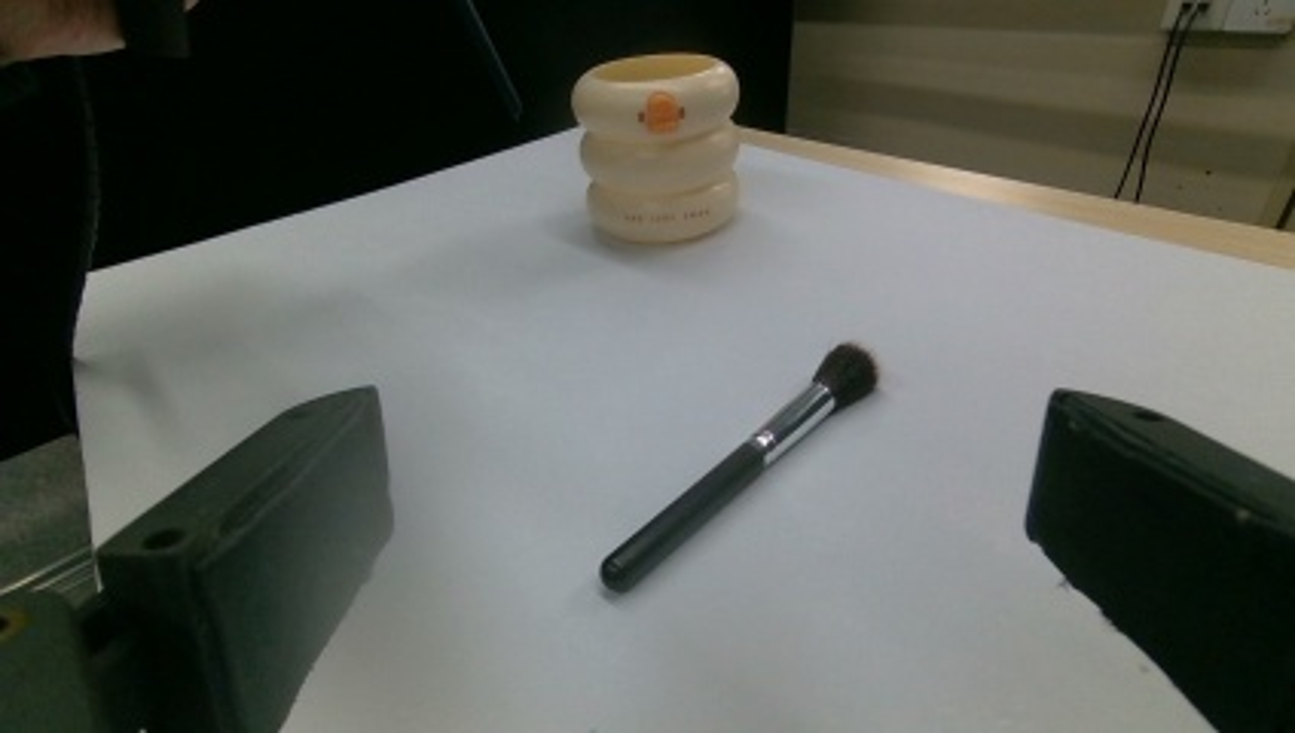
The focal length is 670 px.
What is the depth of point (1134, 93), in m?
1.224
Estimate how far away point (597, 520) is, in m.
0.236
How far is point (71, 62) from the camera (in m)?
0.299
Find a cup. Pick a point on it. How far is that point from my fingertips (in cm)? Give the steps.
Where the fingertips would meet: pixel (699, 403), depth: about 11.2 cm
Cup: pixel (655, 102), depth: about 36.5 cm
Ahead = object depth - fingertip depth = 36.5 - 11.2 = 25.3 cm
Right of the fingertips: about -0.4 cm
Down from the fingertips: about -15.1 cm
Straight-line distance = sqrt(ahead^2 + right^2 + down^2) = sqrt(25.3^2 + (-0.4)^2 + (-15.1)^2) = 29.5 cm
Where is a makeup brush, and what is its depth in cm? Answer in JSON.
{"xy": [844, 383], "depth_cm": 27.0}
